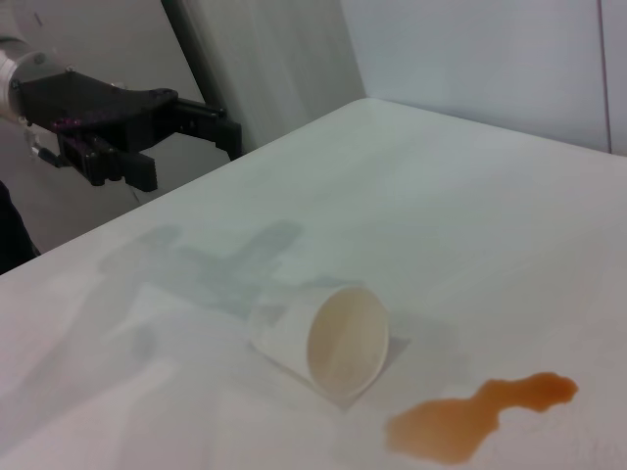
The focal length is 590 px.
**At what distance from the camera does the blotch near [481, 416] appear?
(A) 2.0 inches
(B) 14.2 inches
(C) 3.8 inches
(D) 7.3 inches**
(B) 14.2 inches

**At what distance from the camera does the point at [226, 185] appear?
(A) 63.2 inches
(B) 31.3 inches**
(B) 31.3 inches

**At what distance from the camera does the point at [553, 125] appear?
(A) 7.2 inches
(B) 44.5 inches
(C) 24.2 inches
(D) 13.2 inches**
(C) 24.2 inches

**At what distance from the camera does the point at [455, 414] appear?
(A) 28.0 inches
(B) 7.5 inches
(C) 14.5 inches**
(C) 14.5 inches

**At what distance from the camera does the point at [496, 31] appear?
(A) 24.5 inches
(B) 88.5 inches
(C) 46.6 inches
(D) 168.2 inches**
(A) 24.5 inches

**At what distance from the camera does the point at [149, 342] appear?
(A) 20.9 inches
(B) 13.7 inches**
(A) 20.9 inches

